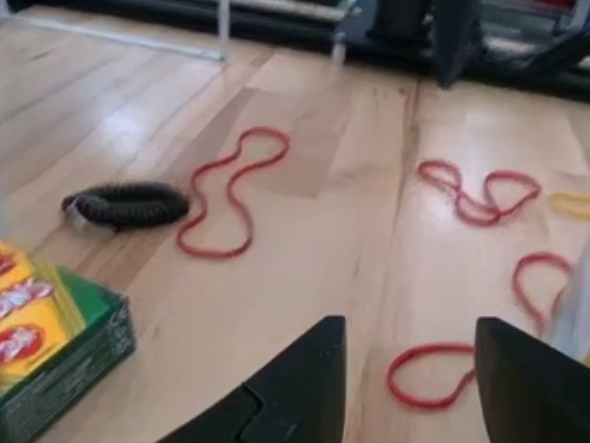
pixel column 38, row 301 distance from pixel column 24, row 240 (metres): 0.086
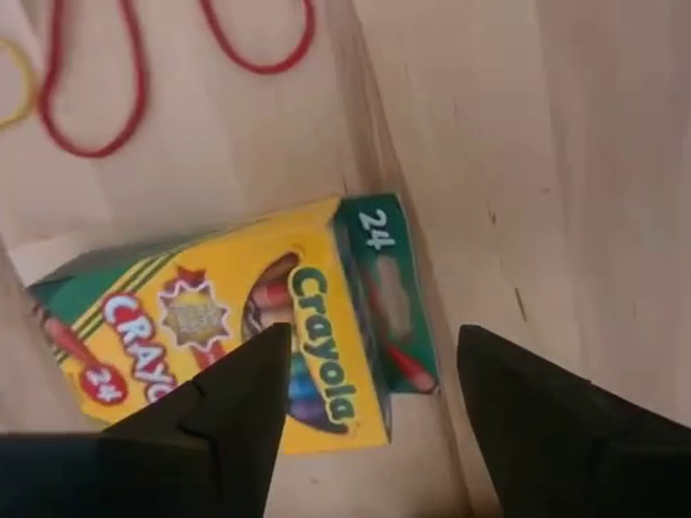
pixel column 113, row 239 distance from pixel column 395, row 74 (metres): 0.106
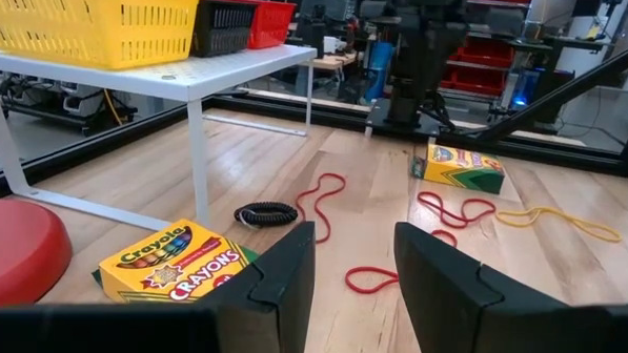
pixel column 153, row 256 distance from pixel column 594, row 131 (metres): 4.191
